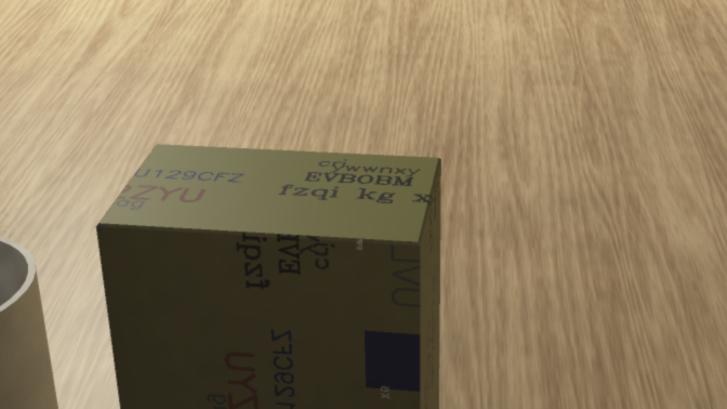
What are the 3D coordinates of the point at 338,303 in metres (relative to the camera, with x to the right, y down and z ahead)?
(-0.008, 0.030, 0.373)

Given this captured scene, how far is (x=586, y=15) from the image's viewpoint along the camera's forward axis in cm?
106.5

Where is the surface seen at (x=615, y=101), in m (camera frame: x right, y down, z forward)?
(0.181, -0.074, 0.896)

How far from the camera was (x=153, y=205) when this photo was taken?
384 millimetres

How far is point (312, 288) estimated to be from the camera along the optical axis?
0.372 meters

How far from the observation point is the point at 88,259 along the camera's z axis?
0.707 metres

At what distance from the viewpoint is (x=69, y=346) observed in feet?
2.059

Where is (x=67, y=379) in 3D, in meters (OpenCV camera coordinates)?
(-0.143, 0.085, 0.602)

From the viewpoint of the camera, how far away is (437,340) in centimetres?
43.5

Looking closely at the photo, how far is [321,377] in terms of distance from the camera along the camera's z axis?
0.386m

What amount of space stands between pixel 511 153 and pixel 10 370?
41.3 cm

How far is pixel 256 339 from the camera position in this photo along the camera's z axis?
1.258 feet

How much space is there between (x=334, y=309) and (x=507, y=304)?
294 mm

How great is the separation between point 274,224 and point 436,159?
0.218 ft

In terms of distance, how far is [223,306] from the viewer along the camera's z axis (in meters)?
0.380
